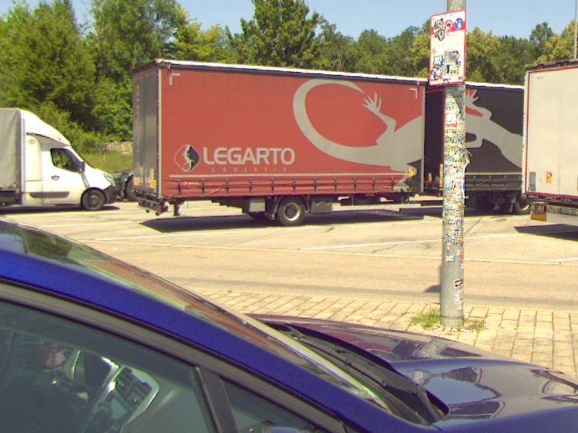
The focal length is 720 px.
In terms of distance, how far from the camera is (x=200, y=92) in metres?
17.9

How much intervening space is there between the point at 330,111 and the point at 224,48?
27.2m

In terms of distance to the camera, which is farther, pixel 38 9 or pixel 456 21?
pixel 38 9

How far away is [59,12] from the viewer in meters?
43.8

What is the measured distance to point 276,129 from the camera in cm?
1889

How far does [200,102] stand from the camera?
17956 millimetres

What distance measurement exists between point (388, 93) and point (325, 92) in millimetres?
2011

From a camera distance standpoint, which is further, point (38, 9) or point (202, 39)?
point (202, 39)

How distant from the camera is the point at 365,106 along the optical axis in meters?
19.9

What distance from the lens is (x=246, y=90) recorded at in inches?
726

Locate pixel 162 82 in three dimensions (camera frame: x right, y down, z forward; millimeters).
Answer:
(-2983, -3086, 17553)

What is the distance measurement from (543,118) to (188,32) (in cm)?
2980

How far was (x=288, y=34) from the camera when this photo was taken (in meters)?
43.6

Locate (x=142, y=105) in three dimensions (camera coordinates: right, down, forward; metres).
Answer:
(-3.51, -2.60, 17.90)

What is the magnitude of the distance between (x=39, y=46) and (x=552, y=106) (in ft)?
96.4

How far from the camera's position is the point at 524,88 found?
672 inches

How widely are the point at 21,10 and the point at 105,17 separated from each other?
7881mm

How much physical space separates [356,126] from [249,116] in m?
3.15

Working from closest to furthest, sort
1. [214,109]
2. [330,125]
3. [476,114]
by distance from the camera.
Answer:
[214,109] < [330,125] < [476,114]

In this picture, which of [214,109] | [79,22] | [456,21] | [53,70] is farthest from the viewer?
[79,22]

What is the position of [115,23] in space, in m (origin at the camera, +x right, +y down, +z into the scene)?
(-9.91, -10.77, 42.56)

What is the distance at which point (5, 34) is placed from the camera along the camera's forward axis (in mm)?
42786
